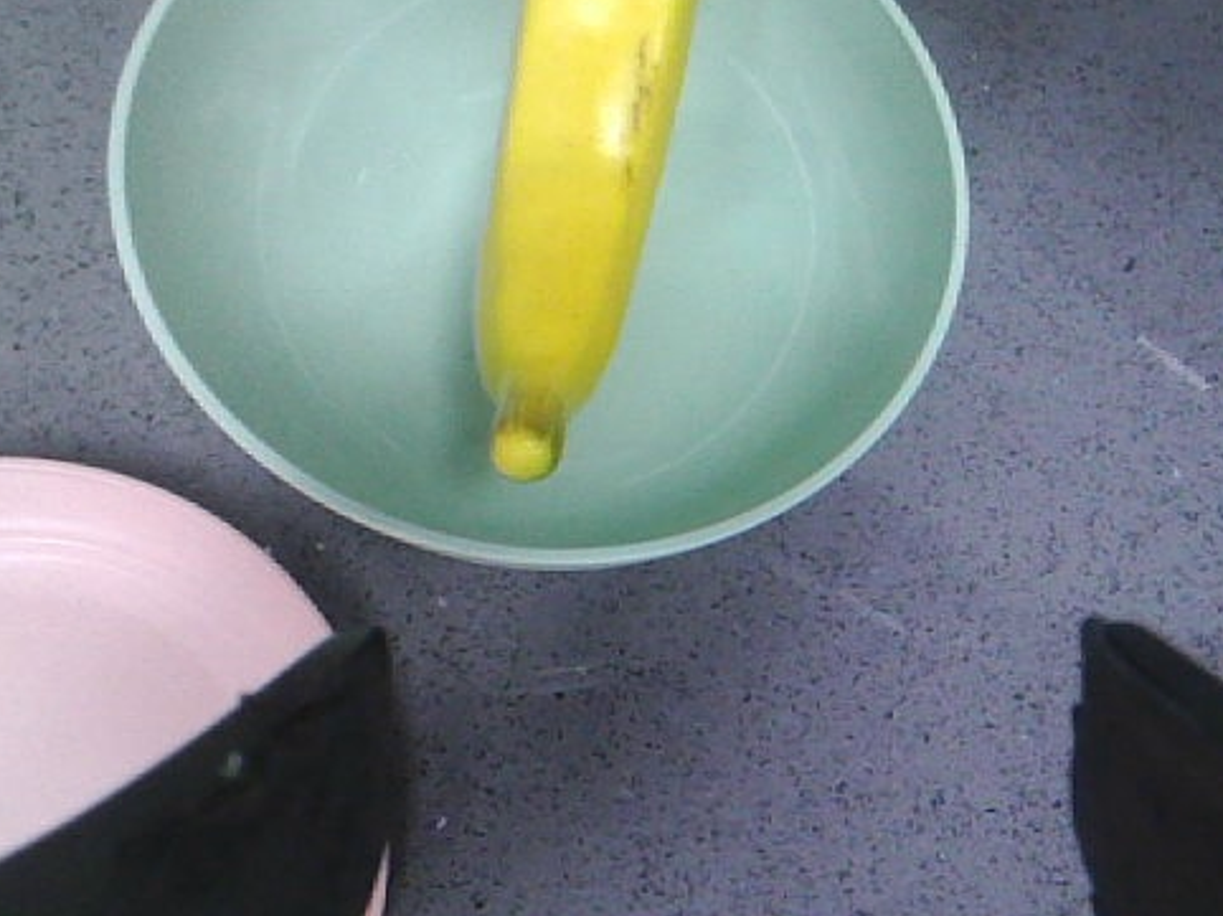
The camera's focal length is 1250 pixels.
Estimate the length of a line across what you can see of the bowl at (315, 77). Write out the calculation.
Physical span ≈ 19.3 cm
Edge pixels: (112, 215), (965, 215)
Span in pixels = 965 − 112 = 853 px
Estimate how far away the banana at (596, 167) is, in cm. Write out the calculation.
Physical span ≈ 4.1 cm
Edge pixels: (499, 153), (657, 177)
Span in pixels = √((657 − 499)² + (177 − 153)²) = 160 px
Distance = focal length × physical span / span in pixels = 1250 × 4.1 / 160 = 32.0 cm
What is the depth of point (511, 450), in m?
0.287
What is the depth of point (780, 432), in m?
0.326
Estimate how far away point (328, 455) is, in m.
0.279
